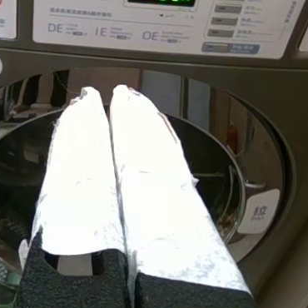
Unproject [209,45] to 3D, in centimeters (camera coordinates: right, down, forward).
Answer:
(5.8, -12.0, 60.9)

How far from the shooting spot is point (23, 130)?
691 millimetres

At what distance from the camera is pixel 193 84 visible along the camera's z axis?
654 millimetres

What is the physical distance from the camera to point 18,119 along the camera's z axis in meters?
0.676

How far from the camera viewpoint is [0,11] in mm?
549

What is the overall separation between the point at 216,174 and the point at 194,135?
9.4 cm

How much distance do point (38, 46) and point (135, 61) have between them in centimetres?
11.0

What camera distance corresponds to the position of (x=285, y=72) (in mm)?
657

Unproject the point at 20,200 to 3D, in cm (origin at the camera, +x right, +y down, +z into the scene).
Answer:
(-20.2, 7.0, 79.7)

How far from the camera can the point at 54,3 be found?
546 mm

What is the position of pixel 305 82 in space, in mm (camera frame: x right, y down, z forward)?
(174, -86, 675)

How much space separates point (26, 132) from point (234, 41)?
28.3 cm

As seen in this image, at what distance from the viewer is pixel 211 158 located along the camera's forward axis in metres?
0.772

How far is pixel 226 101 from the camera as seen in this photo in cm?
68.2

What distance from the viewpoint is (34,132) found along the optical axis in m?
0.697

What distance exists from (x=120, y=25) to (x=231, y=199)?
36.8 cm

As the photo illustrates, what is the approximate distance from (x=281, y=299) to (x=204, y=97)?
1.907ft

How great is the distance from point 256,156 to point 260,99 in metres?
0.114
